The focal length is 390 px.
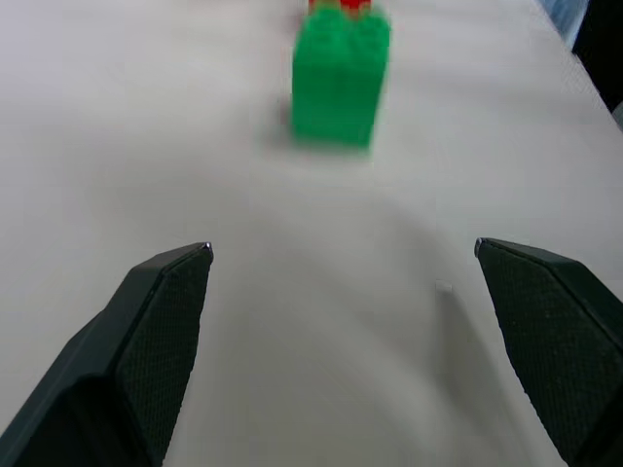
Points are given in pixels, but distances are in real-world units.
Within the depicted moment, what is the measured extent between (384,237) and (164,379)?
0.083 m

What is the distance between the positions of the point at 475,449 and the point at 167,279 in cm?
8.2

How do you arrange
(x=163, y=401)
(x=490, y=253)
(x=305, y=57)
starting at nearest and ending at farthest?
(x=163, y=401), (x=490, y=253), (x=305, y=57)

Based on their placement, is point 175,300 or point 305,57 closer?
point 175,300

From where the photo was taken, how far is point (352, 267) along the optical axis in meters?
0.122

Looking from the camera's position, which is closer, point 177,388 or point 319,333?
point 177,388

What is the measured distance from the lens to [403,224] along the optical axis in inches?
5.26

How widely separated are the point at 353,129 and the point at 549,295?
100mm

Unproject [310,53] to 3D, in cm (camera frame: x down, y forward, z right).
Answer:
(-6.4, 13.5, -0.1)

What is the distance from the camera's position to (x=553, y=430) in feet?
0.230

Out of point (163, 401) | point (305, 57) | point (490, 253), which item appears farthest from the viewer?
point (305, 57)

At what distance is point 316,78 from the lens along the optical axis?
13.9 centimetres

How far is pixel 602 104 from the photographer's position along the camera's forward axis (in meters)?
0.198

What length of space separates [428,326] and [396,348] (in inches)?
0.48

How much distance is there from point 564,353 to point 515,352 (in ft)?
0.053

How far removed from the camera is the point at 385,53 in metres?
0.136

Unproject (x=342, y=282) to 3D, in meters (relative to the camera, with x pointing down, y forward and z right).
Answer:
(0.015, 0.118, 0.009)

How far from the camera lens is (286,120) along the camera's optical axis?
170mm

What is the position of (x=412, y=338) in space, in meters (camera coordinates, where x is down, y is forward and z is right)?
(0.030, 0.108, 0.028)

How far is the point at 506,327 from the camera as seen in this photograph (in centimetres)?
8.7

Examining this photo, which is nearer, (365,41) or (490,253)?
(490,253)

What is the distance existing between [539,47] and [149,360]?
27.8cm

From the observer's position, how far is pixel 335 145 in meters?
0.159
